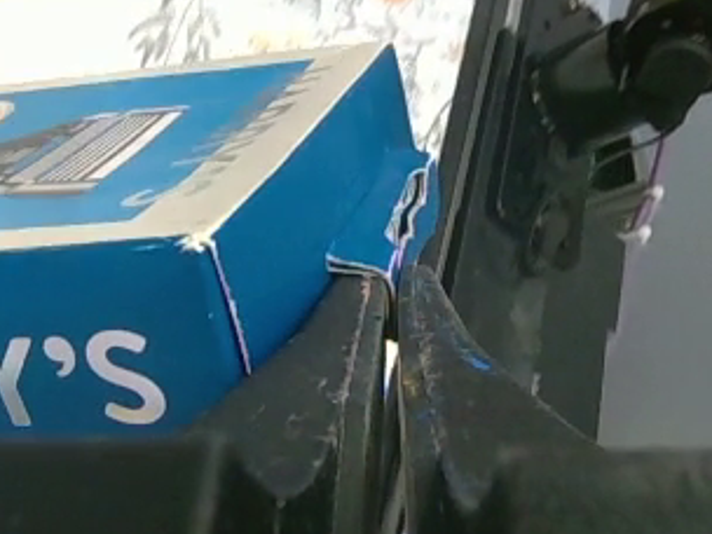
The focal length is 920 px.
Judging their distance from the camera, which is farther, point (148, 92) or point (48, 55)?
point (48, 55)

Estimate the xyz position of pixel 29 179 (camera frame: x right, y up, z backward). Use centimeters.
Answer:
(-4.8, 1.3, -13.6)

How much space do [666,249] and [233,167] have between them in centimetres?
52.0

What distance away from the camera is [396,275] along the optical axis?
0.14m

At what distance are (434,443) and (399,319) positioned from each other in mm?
40

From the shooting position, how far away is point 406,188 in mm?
166

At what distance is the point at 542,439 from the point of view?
0.263 ft

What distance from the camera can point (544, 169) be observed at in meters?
0.52

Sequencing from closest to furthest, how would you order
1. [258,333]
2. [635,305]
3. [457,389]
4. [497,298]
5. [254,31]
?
[457,389]
[258,333]
[254,31]
[497,298]
[635,305]

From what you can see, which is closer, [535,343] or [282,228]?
[282,228]

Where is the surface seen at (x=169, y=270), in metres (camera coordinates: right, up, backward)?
(-0.021, 0.000, -0.103)

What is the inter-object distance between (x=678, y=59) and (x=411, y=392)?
1.301 ft

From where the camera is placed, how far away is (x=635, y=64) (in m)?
0.46

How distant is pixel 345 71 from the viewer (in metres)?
0.17

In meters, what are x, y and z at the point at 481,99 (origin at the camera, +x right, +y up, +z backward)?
(0.070, 0.093, -0.503)

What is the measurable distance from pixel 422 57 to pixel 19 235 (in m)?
0.39

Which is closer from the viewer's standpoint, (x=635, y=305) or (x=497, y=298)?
(x=497, y=298)

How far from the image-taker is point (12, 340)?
11.2cm

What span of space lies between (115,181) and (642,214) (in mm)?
508

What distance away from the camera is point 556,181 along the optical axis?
52.1cm

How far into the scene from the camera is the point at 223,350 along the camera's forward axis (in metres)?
0.11

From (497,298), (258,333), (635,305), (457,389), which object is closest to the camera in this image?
(457,389)

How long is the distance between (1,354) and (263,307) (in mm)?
32
